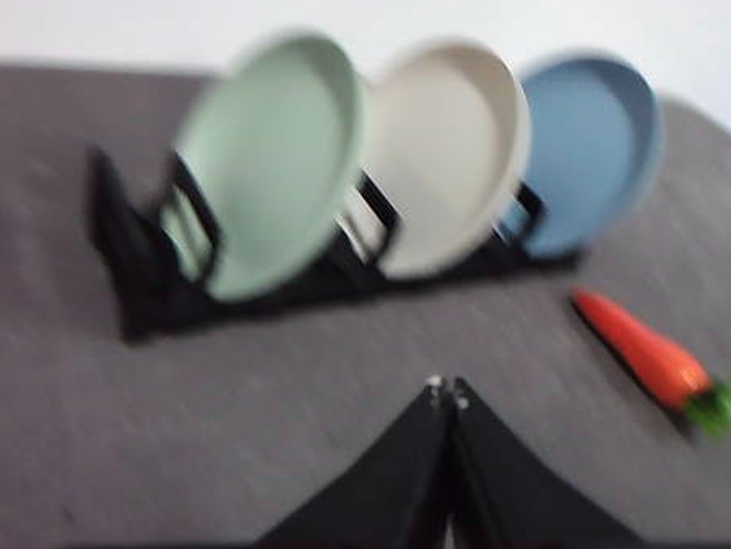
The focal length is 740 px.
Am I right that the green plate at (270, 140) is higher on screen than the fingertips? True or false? true
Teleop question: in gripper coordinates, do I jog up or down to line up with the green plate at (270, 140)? down
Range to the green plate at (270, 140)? 52.6 cm
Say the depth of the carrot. 54.8 cm
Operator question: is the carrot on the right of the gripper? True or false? true
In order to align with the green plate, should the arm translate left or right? left
